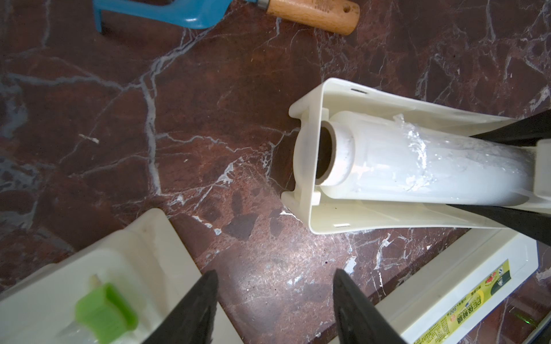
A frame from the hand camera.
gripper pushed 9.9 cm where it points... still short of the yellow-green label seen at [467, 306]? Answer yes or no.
No
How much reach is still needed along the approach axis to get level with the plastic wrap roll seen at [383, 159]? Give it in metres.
0.048 m
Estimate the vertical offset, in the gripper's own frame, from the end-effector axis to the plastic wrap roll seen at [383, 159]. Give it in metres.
0.040 m up
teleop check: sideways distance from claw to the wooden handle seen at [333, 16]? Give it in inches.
1.9 in right
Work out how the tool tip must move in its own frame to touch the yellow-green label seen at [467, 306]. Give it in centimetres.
23.0 cm right / 15.1 cm down / 7.4 cm forward
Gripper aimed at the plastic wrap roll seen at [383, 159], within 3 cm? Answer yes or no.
No
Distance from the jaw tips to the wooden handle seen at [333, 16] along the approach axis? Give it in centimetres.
13.2 cm
